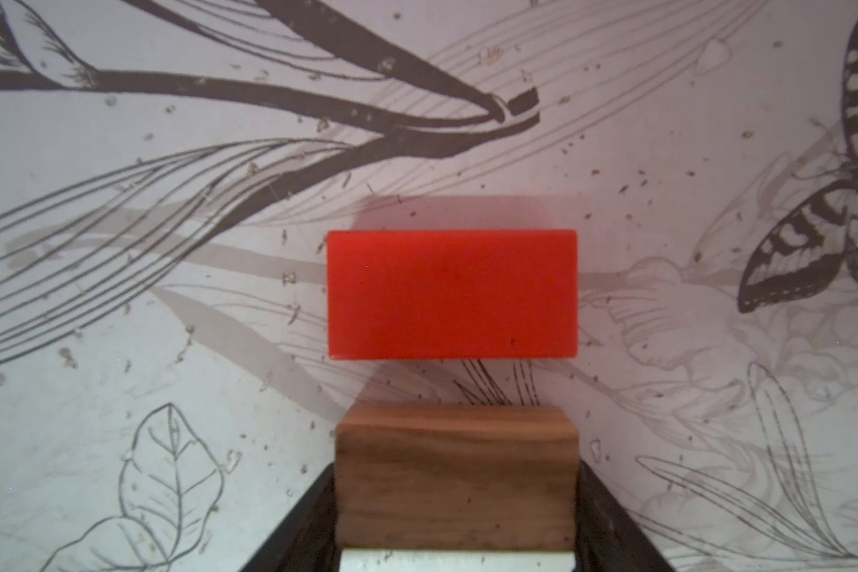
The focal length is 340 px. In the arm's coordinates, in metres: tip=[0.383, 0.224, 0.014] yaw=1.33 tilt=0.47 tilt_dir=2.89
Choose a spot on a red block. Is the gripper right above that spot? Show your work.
Red block: at (452, 294)
Spot straight below the gripper: (457, 483)
Gap right in the image ≈ -0.003 m
Gap up in the image ≈ 0.049 m
Image right, in the arm's axes = (cos(yaw), sin(yaw)) = (cos(1.33), sin(1.33)) = (0.238, 0.971)
Image up, in the arm's axes = (-sin(yaw), cos(yaw)) = (-0.971, 0.238)
Move = gap right × image right + gap up × image up = -0.003 × (0.238, 0.971) + 0.049 × (-0.971, 0.238) = (-0.048, 0.009) m
Target = tip + move = (0.383, 0.224) + (-0.048, 0.009) = (0.335, 0.233) m
Distance to move = √((-0.048)² + 0.009²) = 0.049 m
Lined up (within 0.02 m)? 0.049 ≥ 0.02, so no
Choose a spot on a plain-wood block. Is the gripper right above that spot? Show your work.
Plain-wood block: at (454, 452)
Spot straight below the gripper: (457, 483)
Gap right in the image ≈ -0.001 m
Gap up in the image ≈ 0.014 m
Image right, in the arm's axes = (cos(yaw), sin(yaw)) = (cos(1.33), sin(1.33)) = (0.238, 0.971)
Image up, in the arm's axes = (-sin(yaw), cos(yaw)) = (-0.971, 0.238)
Move = gap right × image right + gap up × image up = -0.001 × (0.238, 0.971) + 0.014 × (-0.971, 0.238) = (-0.014, 0.002) m
Target = tip + move = (0.383, 0.224) + (-0.014, 0.002) = (0.369, 0.226) m
Distance to move = √((-0.014)² + 0.002²) = 0.014 m
Lined up (within 0.02 m)? 0.014 < 0.02, so yes
